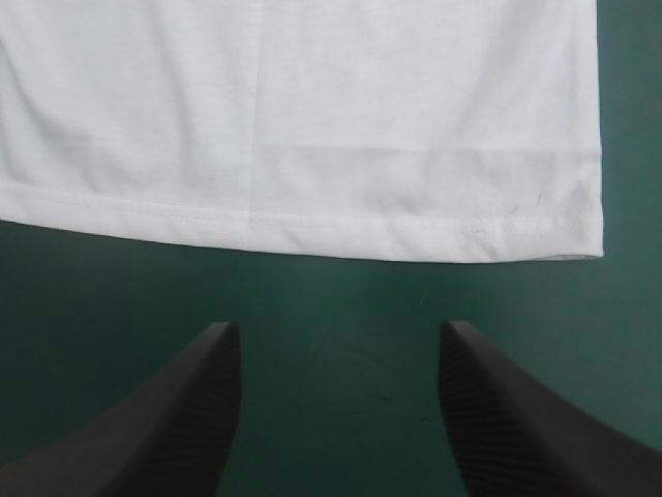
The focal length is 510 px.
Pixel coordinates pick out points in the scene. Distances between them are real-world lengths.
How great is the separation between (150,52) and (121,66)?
1.8 centimetres

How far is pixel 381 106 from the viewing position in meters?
0.243

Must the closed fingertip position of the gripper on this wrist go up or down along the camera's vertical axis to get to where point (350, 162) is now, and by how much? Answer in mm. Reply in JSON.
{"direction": "up", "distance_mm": 62}

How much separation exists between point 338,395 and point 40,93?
0.738ft

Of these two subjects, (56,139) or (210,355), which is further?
(56,139)

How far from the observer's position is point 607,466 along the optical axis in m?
0.065

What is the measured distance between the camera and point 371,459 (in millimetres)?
249

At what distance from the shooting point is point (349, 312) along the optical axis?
25.2cm

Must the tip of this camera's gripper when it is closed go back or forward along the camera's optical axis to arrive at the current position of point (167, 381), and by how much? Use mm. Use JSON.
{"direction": "back", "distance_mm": 32}

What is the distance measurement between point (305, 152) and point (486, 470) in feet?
0.608

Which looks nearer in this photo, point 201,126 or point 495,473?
point 495,473

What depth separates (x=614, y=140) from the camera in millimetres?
232

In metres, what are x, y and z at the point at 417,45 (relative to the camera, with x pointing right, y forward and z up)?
(0.041, 0.241, 0.084)

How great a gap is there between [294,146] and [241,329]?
9.7 centimetres

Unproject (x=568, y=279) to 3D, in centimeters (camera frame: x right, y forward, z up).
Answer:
(10.9, 23.5, -2.5)

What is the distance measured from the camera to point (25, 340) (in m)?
0.285

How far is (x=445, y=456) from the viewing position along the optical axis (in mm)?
243

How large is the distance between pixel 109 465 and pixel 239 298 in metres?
0.197

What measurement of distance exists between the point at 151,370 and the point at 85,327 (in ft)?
0.145

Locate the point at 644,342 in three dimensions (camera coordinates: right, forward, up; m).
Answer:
(0.139, 0.228, -0.052)

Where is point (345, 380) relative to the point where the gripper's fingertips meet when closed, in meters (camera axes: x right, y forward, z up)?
(0.007, 0.130, -0.045)

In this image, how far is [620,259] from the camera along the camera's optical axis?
23.1 centimetres

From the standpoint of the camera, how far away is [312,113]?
0.252 m

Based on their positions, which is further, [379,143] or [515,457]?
[379,143]

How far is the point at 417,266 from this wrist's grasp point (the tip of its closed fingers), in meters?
0.131
